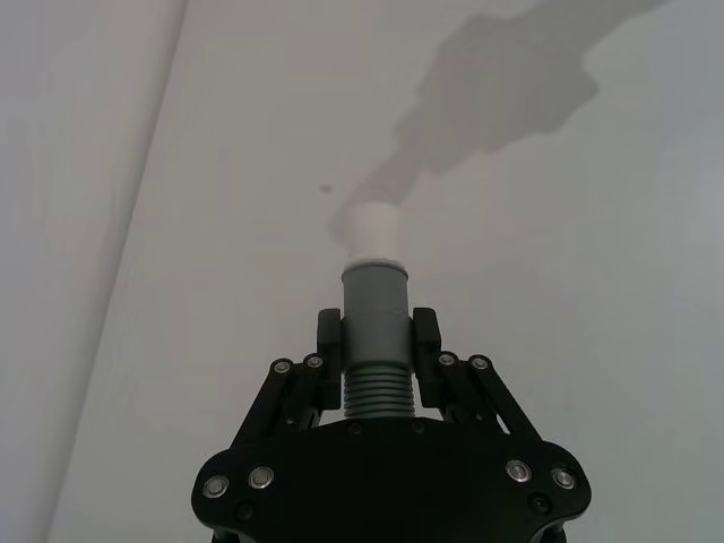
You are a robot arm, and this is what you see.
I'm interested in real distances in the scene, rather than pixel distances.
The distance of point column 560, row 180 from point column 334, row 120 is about 14.6cm.
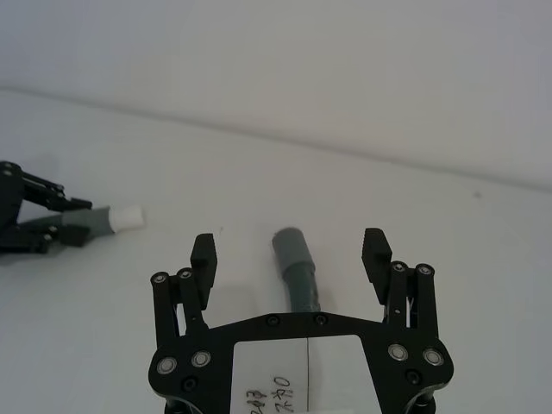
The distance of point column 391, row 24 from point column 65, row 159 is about 37.0cm.
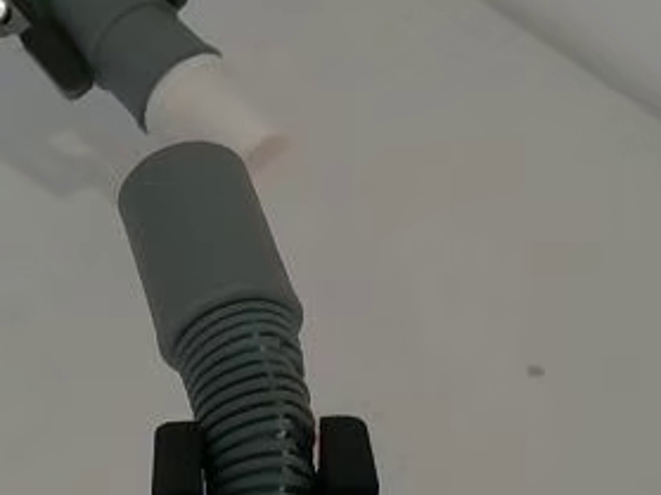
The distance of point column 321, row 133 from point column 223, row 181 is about 21.9cm.
